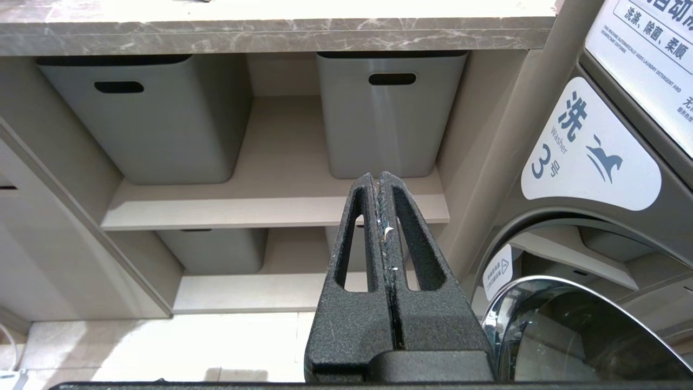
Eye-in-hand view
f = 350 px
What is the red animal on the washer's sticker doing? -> The animal is blue, not red; it looks like it's leaping.
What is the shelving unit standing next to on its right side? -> A washing machine
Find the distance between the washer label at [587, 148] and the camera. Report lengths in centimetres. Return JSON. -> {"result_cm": 31.0}
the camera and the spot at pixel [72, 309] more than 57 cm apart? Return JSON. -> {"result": true}
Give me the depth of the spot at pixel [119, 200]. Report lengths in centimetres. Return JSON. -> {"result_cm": 74.8}
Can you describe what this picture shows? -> A black gripper points toward a beige shelving unit holding grey bins under a marble-look countertop, with a washing machine on the right.
